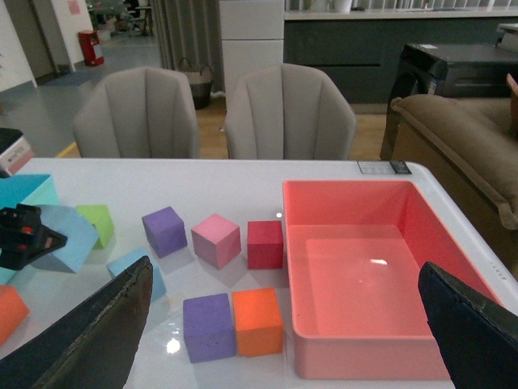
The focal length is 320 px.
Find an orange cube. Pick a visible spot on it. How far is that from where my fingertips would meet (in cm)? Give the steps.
Where the fingertips would meet: at (284, 270), depth ≈ 10.0 cm
Orange cube: at (260, 327), depth ≈ 40.0 cm
Forward = object depth − fingertip depth = 40.0 − 10.0 = 30.0 cm
Right of the fingertips ≈ -0.7 cm
Down from the fingertips ≈ 13.9 cm
Straight-line distance = √(forward² + right² + down²) = √(30.0² + (-0.7)² + 13.9²) = 33.1 cm
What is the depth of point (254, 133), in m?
1.075
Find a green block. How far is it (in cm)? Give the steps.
Position in the image: (98, 215)
Edges: (91, 205), (107, 241)
Size in pixels = √((107 − 91)² + (241 − 205)²) = 39 px
Actual size ≈ 7.5 cm
Depth = focal length × actual size ÷ size in pixels = 320 × 7.5 ÷ 39 = 61.5 cm
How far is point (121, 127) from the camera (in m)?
1.196
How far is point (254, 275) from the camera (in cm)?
55.5
